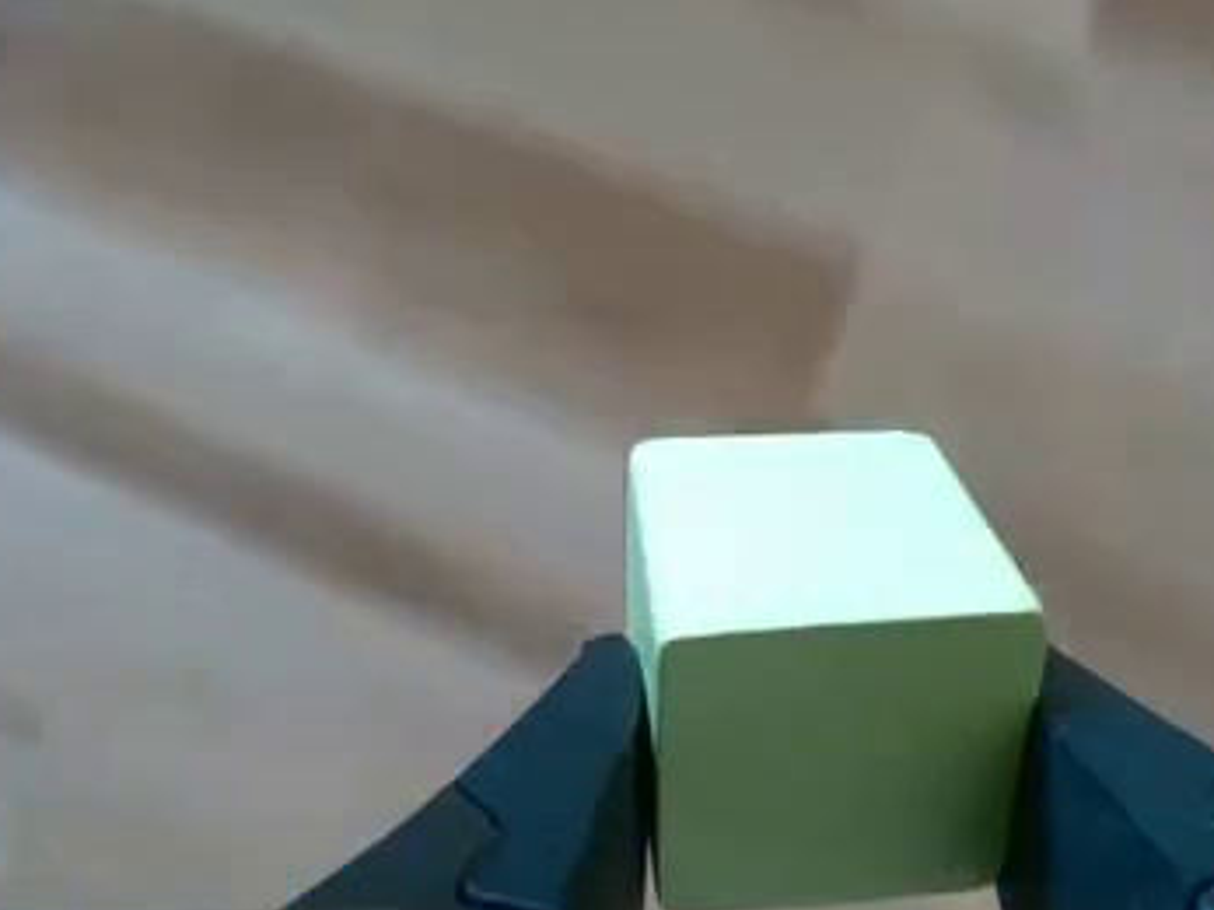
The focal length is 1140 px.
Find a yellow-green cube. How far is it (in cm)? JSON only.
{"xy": [830, 603], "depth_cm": 8.2}
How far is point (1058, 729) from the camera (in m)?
0.082
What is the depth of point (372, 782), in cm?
21.2
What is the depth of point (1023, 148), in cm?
18.4
